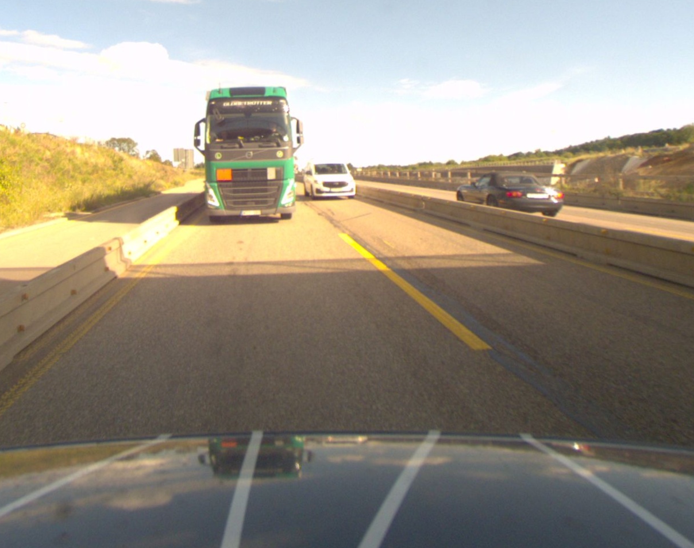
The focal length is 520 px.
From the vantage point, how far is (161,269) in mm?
8506

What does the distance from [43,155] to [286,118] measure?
21867mm

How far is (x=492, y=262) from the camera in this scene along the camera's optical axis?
882 centimetres

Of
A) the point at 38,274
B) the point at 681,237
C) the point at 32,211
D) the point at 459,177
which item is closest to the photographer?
the point at 38,274

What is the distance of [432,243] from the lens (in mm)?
10800

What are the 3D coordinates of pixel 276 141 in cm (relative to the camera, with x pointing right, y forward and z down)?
(-214, 1494, -389)

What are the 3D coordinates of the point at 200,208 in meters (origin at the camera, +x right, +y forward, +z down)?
(-5.57, 19.02, -2.37)

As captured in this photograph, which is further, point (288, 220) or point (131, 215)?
point (131, 215)

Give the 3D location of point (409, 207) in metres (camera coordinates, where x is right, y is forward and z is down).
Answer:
(1.87, 17.16, -2.15)

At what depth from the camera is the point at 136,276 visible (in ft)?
26.1

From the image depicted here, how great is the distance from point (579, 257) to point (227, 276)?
523 centimetres

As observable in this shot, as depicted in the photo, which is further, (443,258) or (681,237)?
(681,237)

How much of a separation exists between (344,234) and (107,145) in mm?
44217

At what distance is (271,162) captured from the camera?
45.6 ft

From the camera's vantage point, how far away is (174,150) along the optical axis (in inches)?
2181

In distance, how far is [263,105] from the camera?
45.1ft

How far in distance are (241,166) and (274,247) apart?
3.51 meters

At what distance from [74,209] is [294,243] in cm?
1164

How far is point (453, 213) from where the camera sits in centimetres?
1365

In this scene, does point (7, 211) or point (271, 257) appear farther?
point (7, 211)

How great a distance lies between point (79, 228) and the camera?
553 inches

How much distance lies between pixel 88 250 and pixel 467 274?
748 centimetres

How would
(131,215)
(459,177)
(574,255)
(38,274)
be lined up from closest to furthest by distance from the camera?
(38,274)
(574,255)
(131,215)
(459,177)
